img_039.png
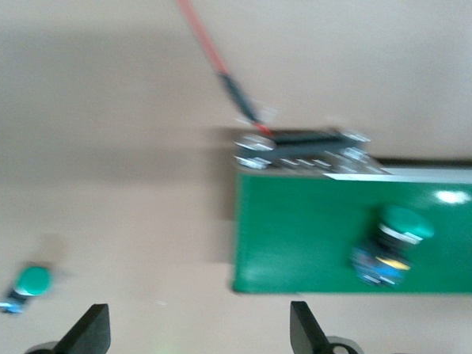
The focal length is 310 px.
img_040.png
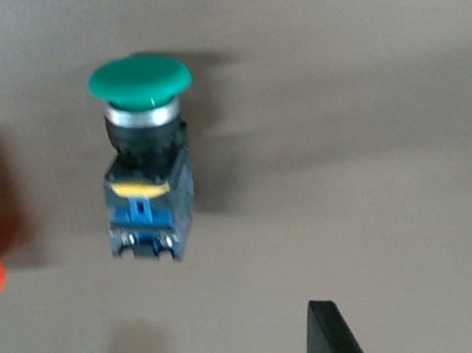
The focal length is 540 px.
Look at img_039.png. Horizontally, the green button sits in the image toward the right.
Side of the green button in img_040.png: left.
